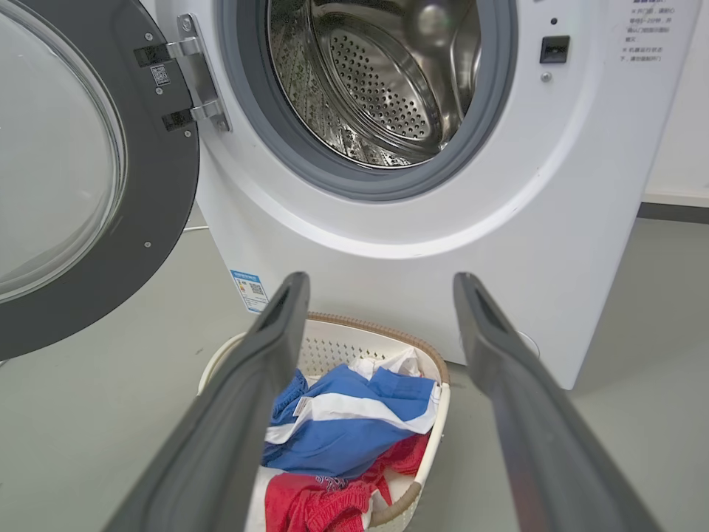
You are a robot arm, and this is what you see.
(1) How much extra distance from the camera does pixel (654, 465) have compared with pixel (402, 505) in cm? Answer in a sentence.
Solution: The gap is 11.2 cm.
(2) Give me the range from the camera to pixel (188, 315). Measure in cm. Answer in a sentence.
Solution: The camera is 85.1 cm from pixel (188, 315).
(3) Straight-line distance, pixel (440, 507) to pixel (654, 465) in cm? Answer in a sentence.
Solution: That's roughly 29.4 cm.
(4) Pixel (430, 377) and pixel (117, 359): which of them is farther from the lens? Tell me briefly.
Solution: Pixel (117, 359), I'd say.
